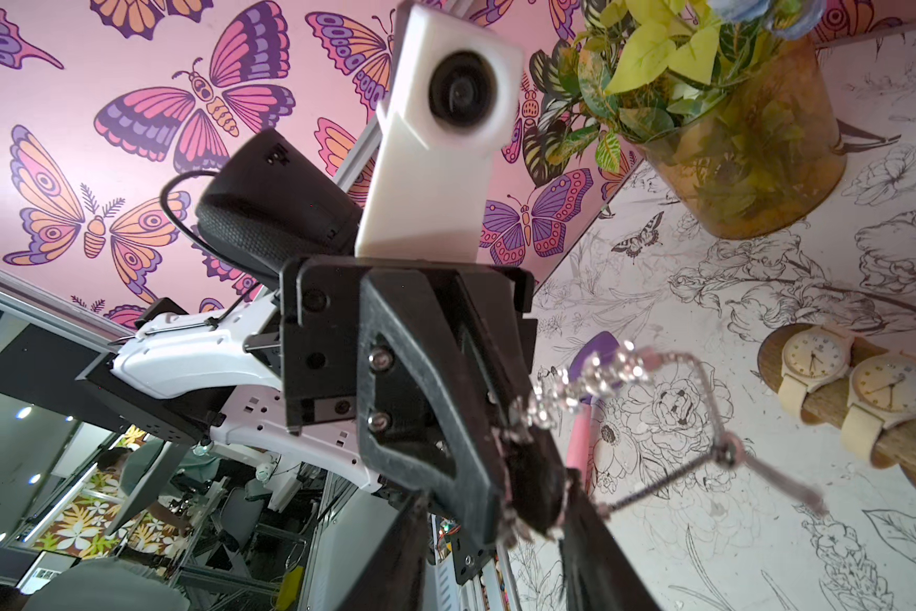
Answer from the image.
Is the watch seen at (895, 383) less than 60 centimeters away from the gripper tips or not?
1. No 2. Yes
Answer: 2.
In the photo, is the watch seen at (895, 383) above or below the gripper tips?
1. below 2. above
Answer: 2.
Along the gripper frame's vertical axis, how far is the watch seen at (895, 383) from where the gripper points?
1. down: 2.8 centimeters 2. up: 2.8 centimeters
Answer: 1.
